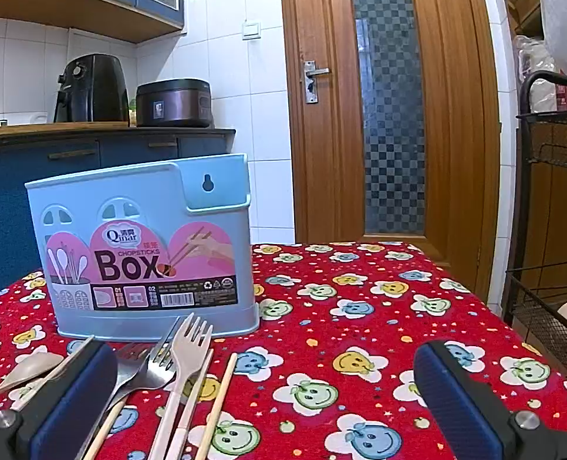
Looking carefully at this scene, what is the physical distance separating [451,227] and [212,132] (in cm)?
104.9

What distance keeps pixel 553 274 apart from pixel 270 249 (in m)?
0.814

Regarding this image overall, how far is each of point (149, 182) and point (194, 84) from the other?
1221 millimetres

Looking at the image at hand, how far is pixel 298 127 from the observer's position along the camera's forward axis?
1462mm

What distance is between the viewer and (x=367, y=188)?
1.456 m

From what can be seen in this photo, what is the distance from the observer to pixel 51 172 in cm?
70.4

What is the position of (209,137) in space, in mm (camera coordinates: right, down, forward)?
(-301, -382, 1419)

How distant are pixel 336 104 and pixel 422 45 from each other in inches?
17.71

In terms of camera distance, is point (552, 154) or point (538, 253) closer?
point (552, 154)

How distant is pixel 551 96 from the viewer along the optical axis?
0.854 metres

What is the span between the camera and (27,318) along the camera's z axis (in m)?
0.298

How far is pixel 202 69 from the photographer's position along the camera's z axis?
5.063 feet

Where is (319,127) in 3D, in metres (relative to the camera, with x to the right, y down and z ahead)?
(0.151, -0.424, 1.438)

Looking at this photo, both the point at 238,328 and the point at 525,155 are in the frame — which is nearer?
the point at 238,328

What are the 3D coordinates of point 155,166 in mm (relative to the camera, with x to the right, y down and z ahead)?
(-92, -46, 245)

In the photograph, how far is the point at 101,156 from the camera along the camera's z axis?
0.861 m

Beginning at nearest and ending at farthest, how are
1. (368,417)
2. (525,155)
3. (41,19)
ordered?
(368,417) → (525,155) → (41,19)

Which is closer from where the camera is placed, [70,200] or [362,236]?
[70,200]

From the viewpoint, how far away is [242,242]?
0.901 feet

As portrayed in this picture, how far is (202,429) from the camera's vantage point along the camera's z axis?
0.175 metres

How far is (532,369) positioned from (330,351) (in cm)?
15.2

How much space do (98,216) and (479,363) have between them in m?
0.302

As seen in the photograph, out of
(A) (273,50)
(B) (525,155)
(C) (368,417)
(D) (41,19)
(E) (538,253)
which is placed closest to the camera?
(C) (368,417)
